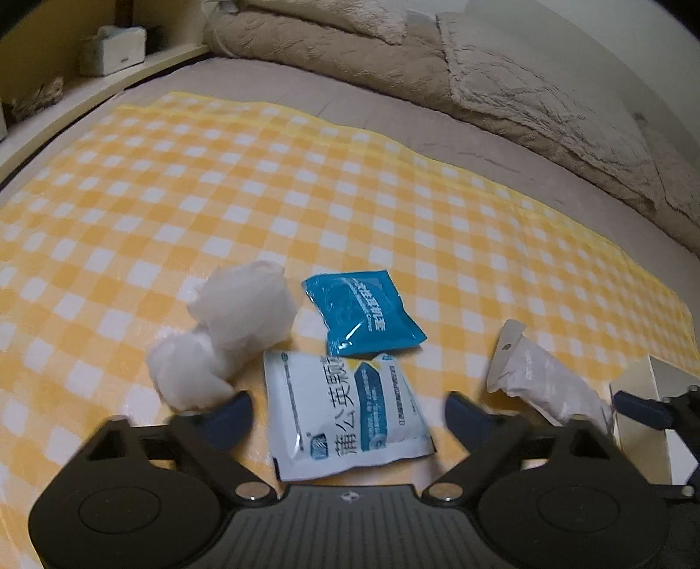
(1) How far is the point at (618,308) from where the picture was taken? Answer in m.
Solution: The depth is 0.301 m.
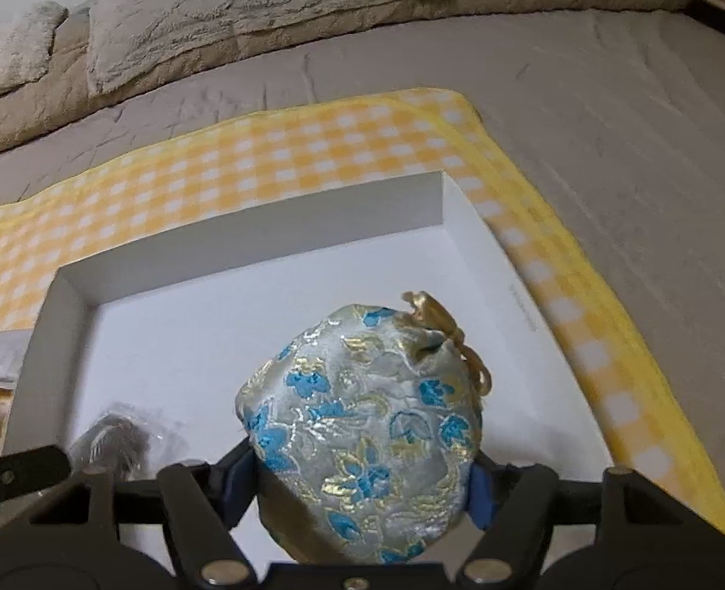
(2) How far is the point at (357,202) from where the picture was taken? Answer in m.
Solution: The depth is 0.325 m.
